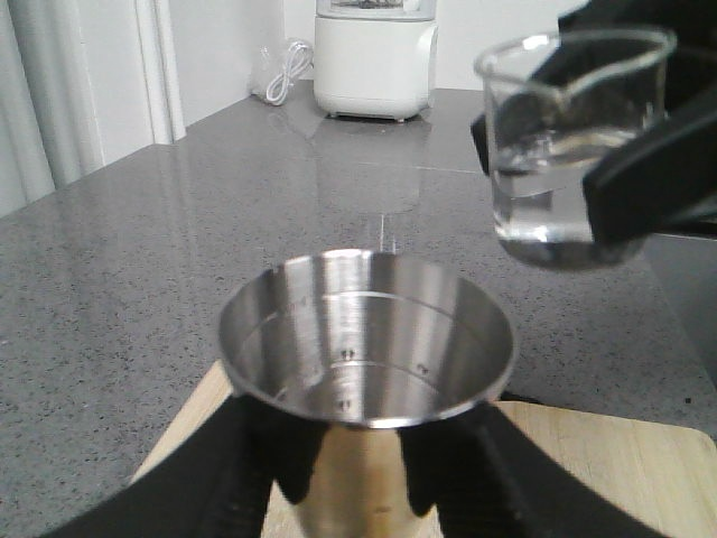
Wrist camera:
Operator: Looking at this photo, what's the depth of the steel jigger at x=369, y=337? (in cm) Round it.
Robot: approximately 11 cm
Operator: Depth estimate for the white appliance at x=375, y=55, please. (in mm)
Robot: approximately 907 mm
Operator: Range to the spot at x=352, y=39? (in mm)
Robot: approximately 905 mm
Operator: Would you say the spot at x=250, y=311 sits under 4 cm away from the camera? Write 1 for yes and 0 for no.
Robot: 0
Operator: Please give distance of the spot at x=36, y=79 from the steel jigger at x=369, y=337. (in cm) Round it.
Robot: approximately 64 cm
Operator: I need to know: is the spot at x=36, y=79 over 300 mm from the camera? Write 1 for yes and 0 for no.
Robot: 1
